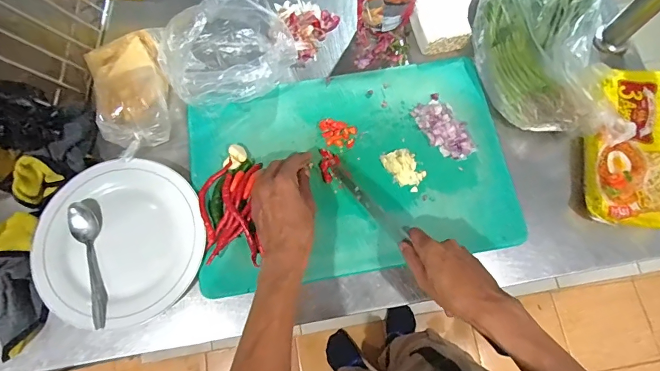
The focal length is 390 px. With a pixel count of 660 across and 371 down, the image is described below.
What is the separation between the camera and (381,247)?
0.524 meters

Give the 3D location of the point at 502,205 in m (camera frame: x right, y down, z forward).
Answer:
(0.237, 0.028, 0.536)

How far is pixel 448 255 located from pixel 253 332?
0.220m

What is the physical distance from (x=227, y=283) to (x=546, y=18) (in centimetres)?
57.7

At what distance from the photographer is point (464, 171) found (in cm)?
55.2

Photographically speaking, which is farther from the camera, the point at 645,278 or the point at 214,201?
the point at 645,278

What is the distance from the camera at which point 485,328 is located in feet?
1.246

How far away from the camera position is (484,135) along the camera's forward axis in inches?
22.41

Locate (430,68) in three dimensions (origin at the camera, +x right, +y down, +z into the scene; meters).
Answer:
(0.156, -0.182, 0.604)

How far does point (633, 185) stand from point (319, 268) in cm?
43.2

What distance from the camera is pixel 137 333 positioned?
51.3 cm

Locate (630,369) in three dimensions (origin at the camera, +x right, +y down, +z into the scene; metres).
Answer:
(0.982, 0.600, 1.275)

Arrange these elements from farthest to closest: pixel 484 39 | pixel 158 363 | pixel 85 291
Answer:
pixel 158 363
pixel 484 39
pixel 85 291

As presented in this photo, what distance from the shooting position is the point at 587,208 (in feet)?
1.747

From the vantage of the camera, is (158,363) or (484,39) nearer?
(484,39)

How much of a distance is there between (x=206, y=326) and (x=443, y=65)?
20.18 inches

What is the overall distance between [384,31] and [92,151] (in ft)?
1.577

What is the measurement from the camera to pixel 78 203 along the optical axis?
0.521m

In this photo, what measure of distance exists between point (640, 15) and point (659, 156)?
0.704ft

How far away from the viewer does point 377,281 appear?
527 millimetres

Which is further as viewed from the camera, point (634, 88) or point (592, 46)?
point (592, 46)

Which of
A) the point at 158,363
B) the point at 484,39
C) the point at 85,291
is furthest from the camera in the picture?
the point at 158,363

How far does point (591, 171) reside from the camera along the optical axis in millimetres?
538
